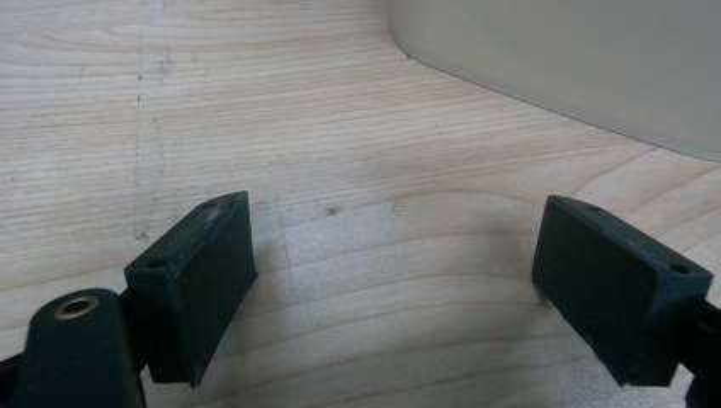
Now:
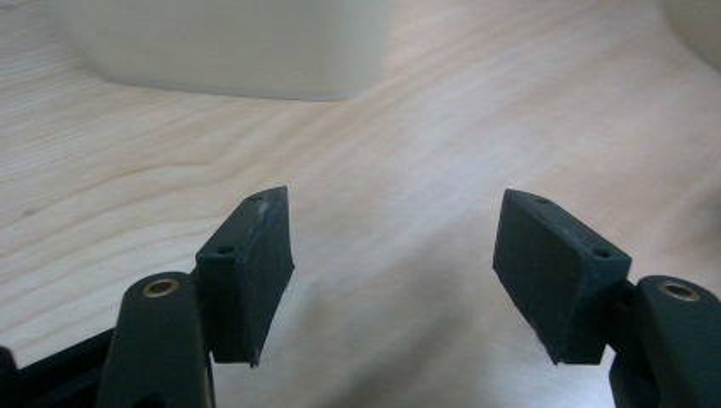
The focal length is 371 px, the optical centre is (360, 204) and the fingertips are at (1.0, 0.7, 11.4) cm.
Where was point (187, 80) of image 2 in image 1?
[525, 85]
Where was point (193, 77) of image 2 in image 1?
[536, 83]
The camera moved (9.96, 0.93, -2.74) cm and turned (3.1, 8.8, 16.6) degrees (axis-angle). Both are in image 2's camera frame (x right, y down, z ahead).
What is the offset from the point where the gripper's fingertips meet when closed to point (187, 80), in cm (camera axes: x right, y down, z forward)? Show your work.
Same point in image 1: (525, 85)
Lens distortion: small
With the camera's turn undone = (525, 85) rotated by (-3.1, -8.8, -16.6) degrees = (424, 80)
Shift in x = 424 − 187 = 237 px
Pixels from centre = 424 − 360 = 64 px
Depth = (focal length × move right − pixels from centre × move ahead) / shift = (371 × 9.96 − 64 × (-2.74)) / 237 = (3695.16 − (-175.36)) / 237 = 3870.52 / 237 = 16.3 cm
Right of the camera = (x − centre x) × depth / focal length = (187 − 360) × 16.3 / 371 = -7.6 cm
Down from the camera = (y − centre y) × depth / focal length = (80 − 204) × 16.3 / 371 = -5.4 cm
From the fingertips = (right, down, depth) − fingertips = (-7.6, -5.4, 16.3) − (1.0, 0.7, 11.4) = (-8.6, -6.1, 4.9) cm
Would the fingertips close on that exact spot? no
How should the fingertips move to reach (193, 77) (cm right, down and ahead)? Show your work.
Same point in image 1: (536, 83)
Lens distortion: small
With the camera's turn undone = (536, 83) rotated by (-3.1, -8.8, -16.6) degrees = (433, 76)
Shift in x = 433 − 193 = 240 px
Pixels from centre = 433 − 360 = 73 px
Depth = (focal length × move right − pixels from centre × move ahead) / shift = (371 × 9.96 − 73 × (-2.74)) / 240 = (3695.16 − (-200.02)) / 240 = 3895.18 / 240 = 16.2 cm
Right of the camera = (x − centre x) × depth / focal length = (193 − 360) × 16.2 / 371 = -7.3 cm
Down from the camera = (y − centre y) × depth / focal length = (77 − 204) × 16.2 / 371 = -5.5 cm
From the fingertips = (right, down, depth) − fingertips = (-7.3, -5.5, 16.2) − (1.0, 0.7, 11.4) = (-8.3, -6.2, 4.8) cm
Would the fingertips close on that exact spot? no
